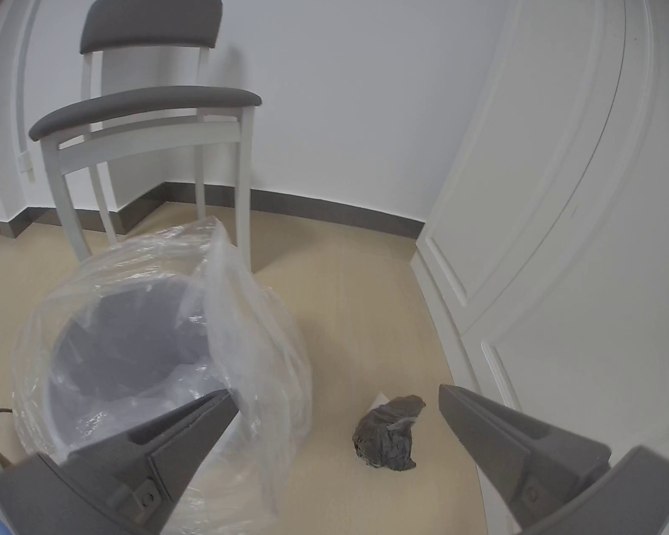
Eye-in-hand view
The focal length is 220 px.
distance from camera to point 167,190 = 78.6cm
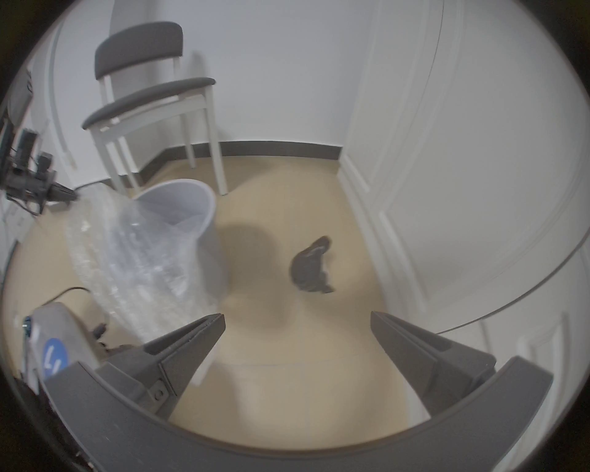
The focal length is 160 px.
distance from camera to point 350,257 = 50.1cm
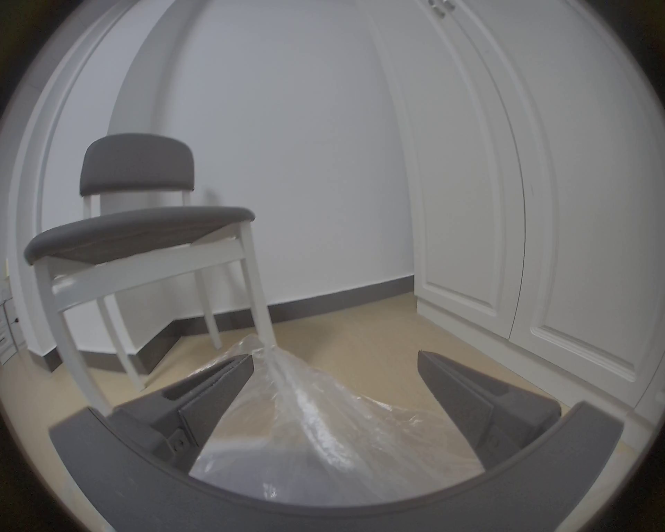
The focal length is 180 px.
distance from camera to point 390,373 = 41.6cm
